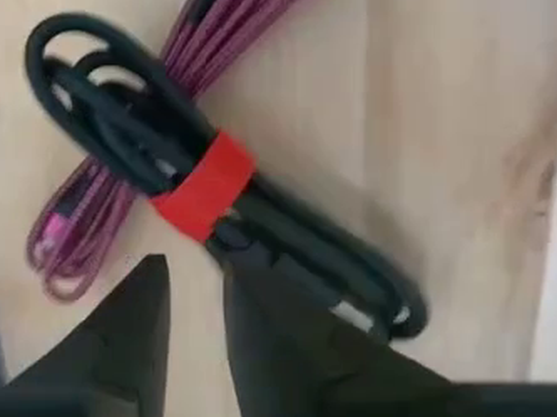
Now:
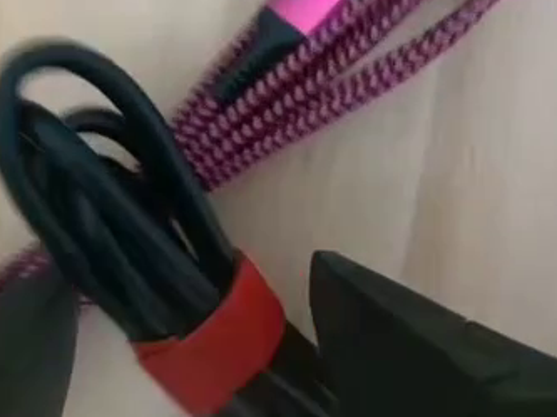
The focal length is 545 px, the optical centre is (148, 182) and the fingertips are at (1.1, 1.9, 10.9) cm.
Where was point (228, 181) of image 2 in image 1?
[211, 76]
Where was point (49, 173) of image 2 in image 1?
[78, 105]
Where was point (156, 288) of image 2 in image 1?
[157, 166]
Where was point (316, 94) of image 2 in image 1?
[257, 4]
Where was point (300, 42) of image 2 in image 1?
out of view
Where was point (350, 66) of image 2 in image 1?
out of view
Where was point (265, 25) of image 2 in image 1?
out of view
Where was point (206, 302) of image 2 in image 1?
[186, 169]
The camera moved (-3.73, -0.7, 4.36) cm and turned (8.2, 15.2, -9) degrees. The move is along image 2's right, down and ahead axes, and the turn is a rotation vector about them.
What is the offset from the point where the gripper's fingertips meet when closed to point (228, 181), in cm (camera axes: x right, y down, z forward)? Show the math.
Same point in image 1: (211, 76)
Lens distortion: small
Corrected for the turn = (211, 76) rotated by (-8.2, -15.2, 9) degrees = (76, 155)
Disparity in x = 76 - 228 = -152 px
Pixels from centre = 76 - 148 = -72 px
Depth = (focal length · move right - pixels from centre · move ahead) / disparity = (545 · (-3.73) - (-72) · 4.36) / (-152) = (-2032.85 - (-313.92)) / (-152) = -1718.93 / (-152) = 11.3 cm
Right of the camera = (x - centre x) · depth / focal length = (228 - 148) · 11.3 / 545 = 1.7 cm
Down from the camera = (y - centre y) · depth / focal length = (181 - 182) · 11.3 / 545 = 0.0 cm
Offset = (right, down, depth) - fingertips = (1.7, 0.0, 11.3) - (1.1, 1.9, 10.9) = (0.6, -1.9, 0.4) cm
Between the fingers? maybe
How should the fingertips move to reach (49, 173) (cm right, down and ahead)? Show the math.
Same point in image 1: (78, 105)
Lens distortion: small
Corrected for the turn = (78, 105) rotated by (-8.2, -15.2, 9) degrees = (-68, 159)
Disparity in x = -68 - 49 = -117 px
Pixels from centre = -68 - 148 = -216 px
Depth = (focal length · move right - pixels from centre · move ahead) / disparity = (545 · (-3.73) - (-216) · 4.36) / (-117) = (-2032.85 - (-941.76)) / (-117) = -1091.09 / (-117) = 9.3 cm
Right of the camera = (x - centre x) · depth / focal length = (49 - 148) · 9.3 / 545 = -1.7 cm
Down from the camera = (y - centre y) · depth / focal length = (173 - 182) · 9.3 / 545 = -0.2 cm
Offset = (right, down, depth) - fingertips = (-1.7, -0.2, 9.3) - (1.1, 1.9, 10.9) = (-2.8, -2.1, -1.6) cm
Between the fingers? no
